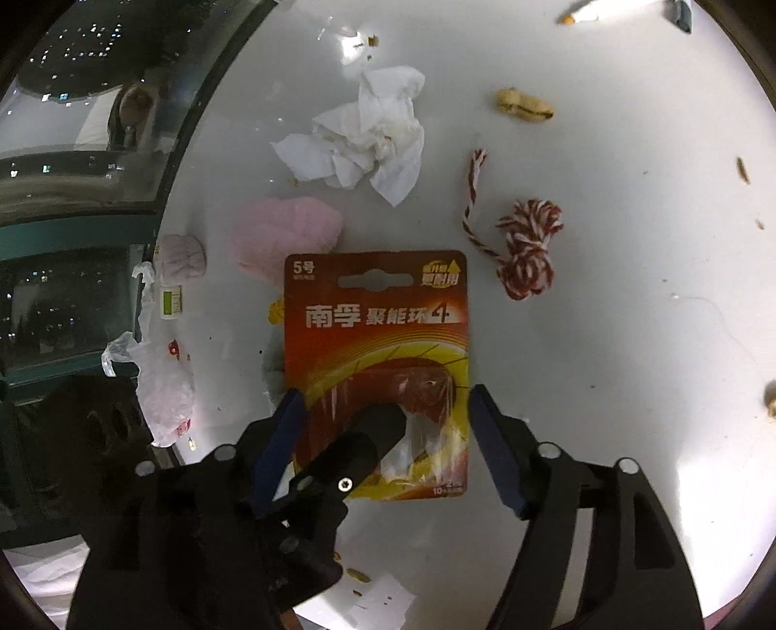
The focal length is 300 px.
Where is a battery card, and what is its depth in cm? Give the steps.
Position in the image: (377, 359)
Opposite edges: (284, 378), (469, 374)
Size in pixels = √((469 − 284)² + (378 − 374)²) = 185 px
Actual size ≈ 8.2 cm
Depth = focal length × actual size ÷ size in pixels = 300 × 8.2 ÷ 185 = 13.3 cm
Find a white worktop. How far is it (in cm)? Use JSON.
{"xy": [606, 339], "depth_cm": 9.8}
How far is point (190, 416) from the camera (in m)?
0.40
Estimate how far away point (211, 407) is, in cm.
32.8
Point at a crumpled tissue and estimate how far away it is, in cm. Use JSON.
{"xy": [364, 141], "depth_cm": 12.3}
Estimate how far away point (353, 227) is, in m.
0.16
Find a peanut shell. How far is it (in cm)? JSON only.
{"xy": [524, 107], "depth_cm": 9.5}
